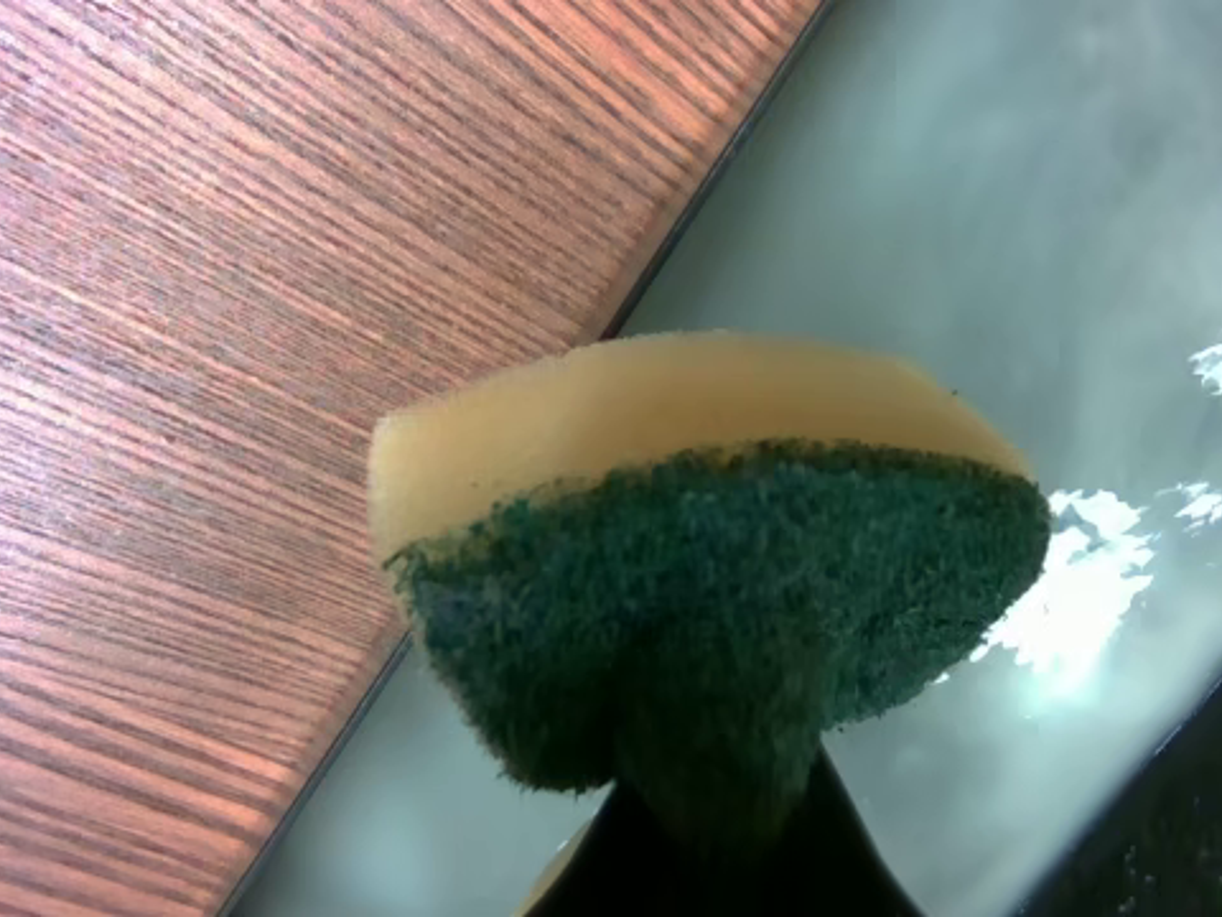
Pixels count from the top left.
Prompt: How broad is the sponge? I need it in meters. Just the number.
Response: 0.053

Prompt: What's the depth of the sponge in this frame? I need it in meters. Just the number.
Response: 0.068

